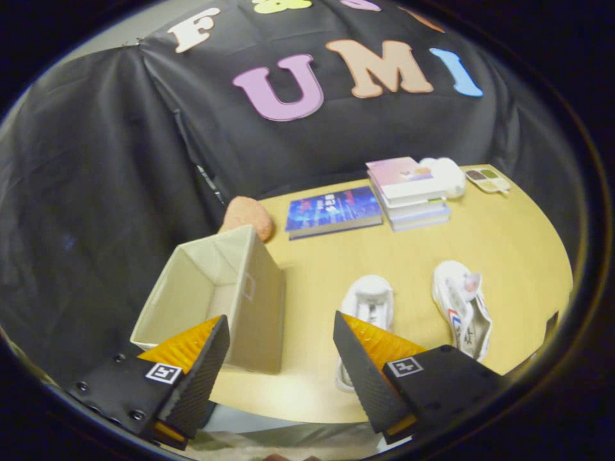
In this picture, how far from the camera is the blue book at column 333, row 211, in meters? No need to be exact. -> 0.57 meters
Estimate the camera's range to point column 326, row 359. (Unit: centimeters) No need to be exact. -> 27 centimeters
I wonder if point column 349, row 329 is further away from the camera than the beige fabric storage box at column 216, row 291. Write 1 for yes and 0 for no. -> 0
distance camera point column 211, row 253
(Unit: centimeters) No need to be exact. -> 40 centimeters
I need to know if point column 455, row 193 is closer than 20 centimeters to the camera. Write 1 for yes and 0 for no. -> 0
